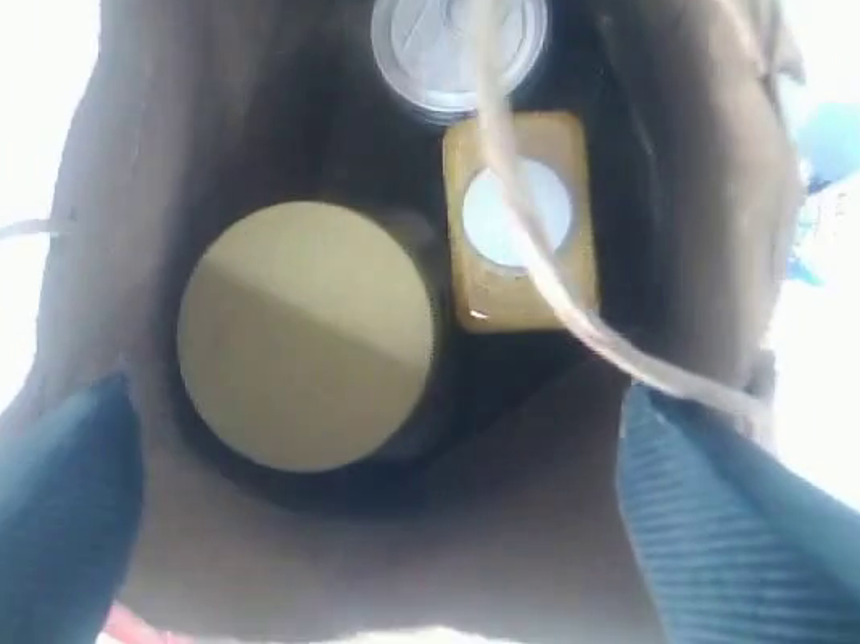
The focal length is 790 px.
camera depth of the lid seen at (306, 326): 27 centimeters
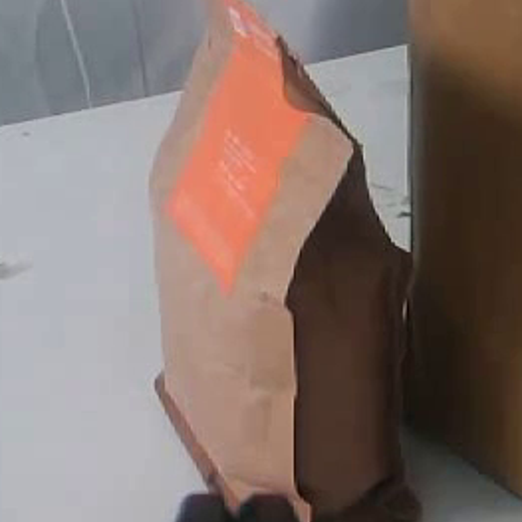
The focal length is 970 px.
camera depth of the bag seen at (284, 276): 27 centimeters
